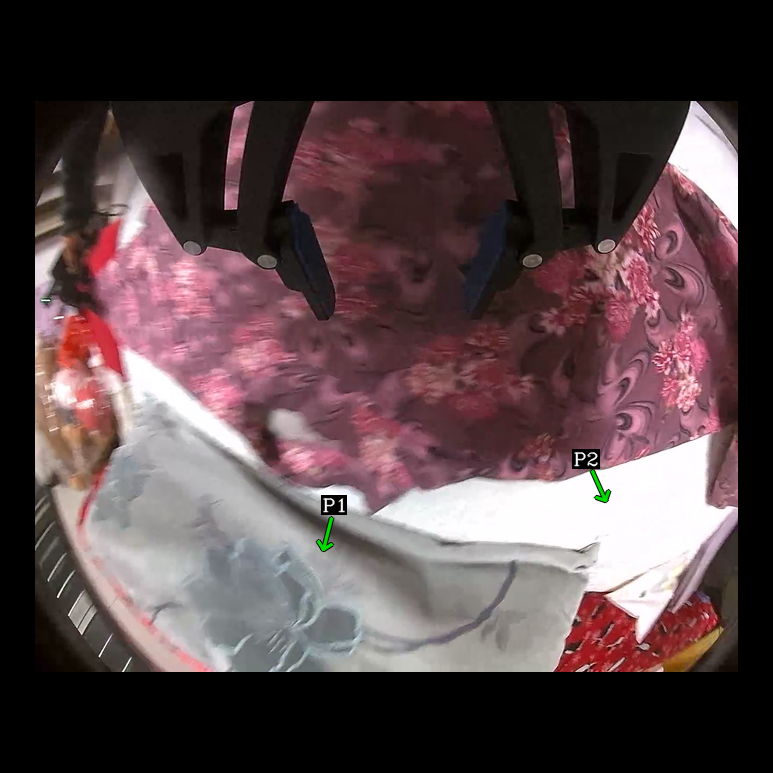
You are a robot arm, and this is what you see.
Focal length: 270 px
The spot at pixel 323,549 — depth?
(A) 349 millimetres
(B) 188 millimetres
B

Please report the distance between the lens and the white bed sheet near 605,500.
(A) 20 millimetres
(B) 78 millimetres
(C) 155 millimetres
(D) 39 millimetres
C

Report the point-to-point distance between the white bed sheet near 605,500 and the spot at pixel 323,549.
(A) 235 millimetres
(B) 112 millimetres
A

